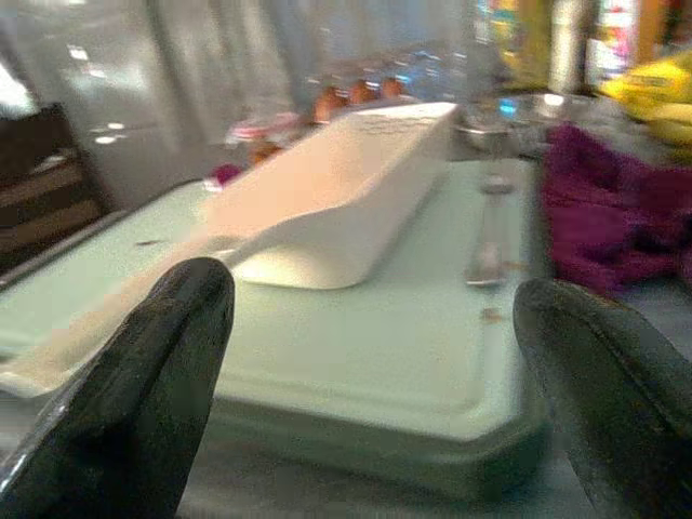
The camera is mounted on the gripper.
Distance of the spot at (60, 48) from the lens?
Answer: 91.8 cm.
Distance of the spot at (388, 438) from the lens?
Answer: 14.8 cm.
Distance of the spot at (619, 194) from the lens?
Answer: 24.7 cm.
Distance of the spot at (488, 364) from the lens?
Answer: 16.3 cm.
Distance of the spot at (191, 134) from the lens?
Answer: 86.8 cm.
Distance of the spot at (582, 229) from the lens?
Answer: 22.7 cm.
